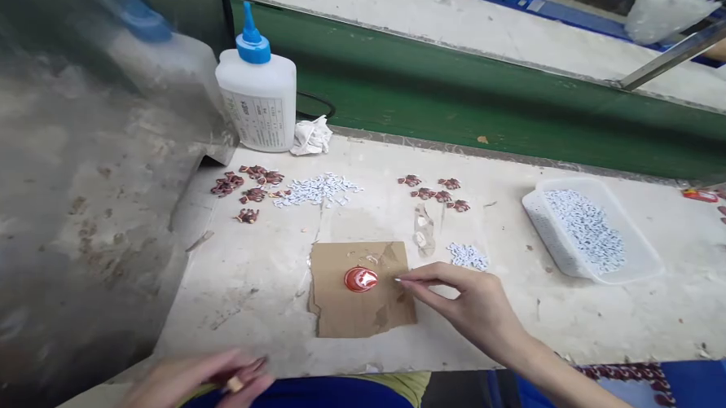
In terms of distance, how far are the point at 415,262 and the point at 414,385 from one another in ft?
1.05

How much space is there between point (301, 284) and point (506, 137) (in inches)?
21.02

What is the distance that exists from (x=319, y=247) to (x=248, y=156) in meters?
0.20

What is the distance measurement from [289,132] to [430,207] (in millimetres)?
247

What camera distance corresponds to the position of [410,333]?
0.30 m

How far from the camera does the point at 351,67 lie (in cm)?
50.7

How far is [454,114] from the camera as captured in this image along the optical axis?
0.53 m

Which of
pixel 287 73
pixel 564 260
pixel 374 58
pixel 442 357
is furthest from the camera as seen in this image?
pixel 374 58

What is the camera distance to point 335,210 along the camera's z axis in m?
0.35

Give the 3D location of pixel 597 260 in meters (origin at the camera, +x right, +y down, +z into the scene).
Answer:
(0.369, 0.119, 0.412)

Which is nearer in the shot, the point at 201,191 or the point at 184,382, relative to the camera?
the point at 184,382

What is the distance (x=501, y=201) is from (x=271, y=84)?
0.41m

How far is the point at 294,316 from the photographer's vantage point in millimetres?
278

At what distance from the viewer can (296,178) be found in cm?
35.5

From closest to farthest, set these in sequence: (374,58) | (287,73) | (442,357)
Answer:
(287,73)
(442,357)
(374,58)

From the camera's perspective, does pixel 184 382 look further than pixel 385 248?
No

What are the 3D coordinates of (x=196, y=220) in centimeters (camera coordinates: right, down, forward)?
(-20.1, 2.6, 29.5)

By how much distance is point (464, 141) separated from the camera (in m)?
0.49

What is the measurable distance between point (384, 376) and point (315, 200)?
40.4 cm

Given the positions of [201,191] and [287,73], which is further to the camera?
[201,191]

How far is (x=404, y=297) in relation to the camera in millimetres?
317

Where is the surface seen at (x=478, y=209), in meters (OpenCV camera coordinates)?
(0.185, 0.012, 0.418)

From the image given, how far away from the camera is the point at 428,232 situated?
1.234 ft
